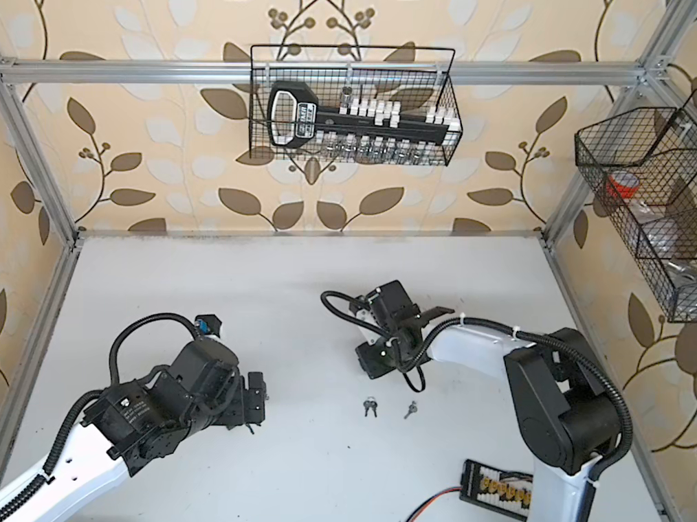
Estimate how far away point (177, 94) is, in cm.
98.9
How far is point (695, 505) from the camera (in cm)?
84.4
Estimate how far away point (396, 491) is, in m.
0.852
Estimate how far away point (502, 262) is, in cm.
120.0
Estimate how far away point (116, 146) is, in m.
1.092
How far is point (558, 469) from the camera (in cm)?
54.4
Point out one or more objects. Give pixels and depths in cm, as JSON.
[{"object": "black connector board", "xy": [500, 491], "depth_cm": 82.8}, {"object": "socket set black holder", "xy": [371, 123], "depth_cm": 84.6}]
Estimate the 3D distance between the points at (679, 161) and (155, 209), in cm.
102.5
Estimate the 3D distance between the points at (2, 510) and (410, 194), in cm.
101.0
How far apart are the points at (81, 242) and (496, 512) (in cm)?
105.4
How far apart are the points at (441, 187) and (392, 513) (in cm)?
71.1
